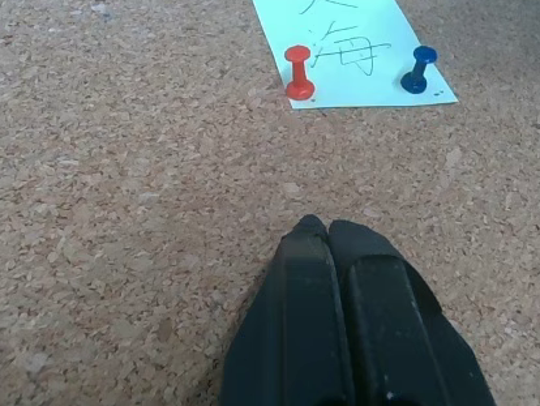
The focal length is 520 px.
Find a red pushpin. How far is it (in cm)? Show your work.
Position in the image: (299, 73)
Endpoints: (298, 44), (300, 99)
Size in pixels = sqrt((300 - 298)**2 + (99 - 44)**2) = 55 px
Actual size ~ 1.5 cm
Depth = focal length * actual size / size in pixels = 520 * 1.5 / 55 = 14.2 cm
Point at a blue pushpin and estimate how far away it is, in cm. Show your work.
Position in the image: (418, 71)
Endpoints: (409, 92), (429, 47)
Size in pixels = sqrt((429 - 409)**2 + (92 - 47)**2) = 49 px
Actual size ~ 1.4 cm
Depth = focal length * actual size / size in pixels = 520 * 1.4 / 49 = 14.9 cm
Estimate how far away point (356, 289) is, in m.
0.075
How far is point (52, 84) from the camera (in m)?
0.126
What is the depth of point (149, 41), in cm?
14.4
